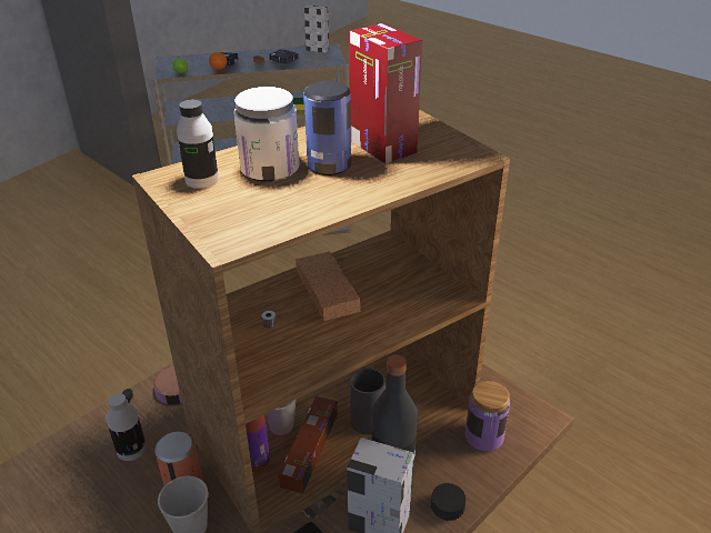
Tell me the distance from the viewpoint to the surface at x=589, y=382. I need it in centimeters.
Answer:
261.4 centimetres
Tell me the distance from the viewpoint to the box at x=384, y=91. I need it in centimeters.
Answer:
99.9 centimetres
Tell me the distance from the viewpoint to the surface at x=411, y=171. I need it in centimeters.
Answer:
104.4 centimetres
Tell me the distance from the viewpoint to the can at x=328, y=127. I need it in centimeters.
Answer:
98.6 centimetres
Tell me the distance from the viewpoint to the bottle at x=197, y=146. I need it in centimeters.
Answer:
96.9 centimetres
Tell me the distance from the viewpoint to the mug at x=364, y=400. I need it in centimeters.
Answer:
129.0 centimetres
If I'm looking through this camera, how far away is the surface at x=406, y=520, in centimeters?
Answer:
119.1 centimetres
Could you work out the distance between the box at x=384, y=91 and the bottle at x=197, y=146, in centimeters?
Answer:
27.4 centimetres
